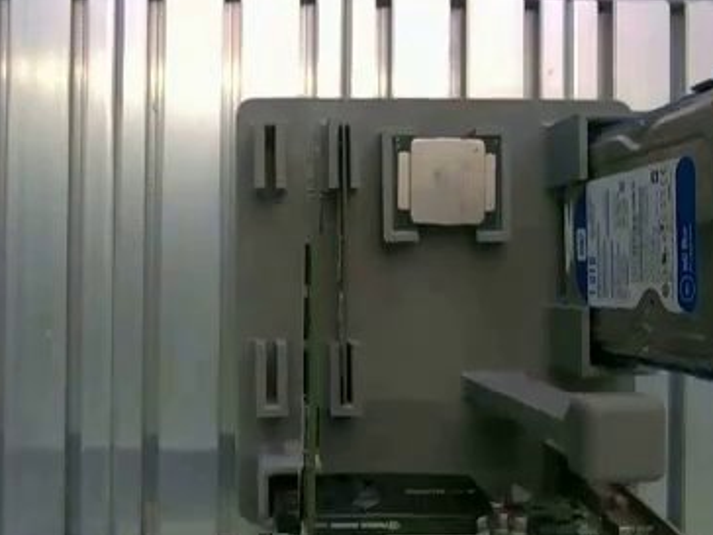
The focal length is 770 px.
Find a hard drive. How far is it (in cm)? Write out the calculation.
Location: (692, 218)
Edges: (688, 369), (694, 95)
Size in pixels = sqrt((694 - 688)**2 + (369 - 95)**2) = 274 px
Actual size ~ 10.2 cm
Distance = focal length * actual size / size in pixels = 770 * 10.2 / 274 = 28.7 cm
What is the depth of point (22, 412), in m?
0.395
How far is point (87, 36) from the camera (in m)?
0.401
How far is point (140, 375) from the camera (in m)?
0.398
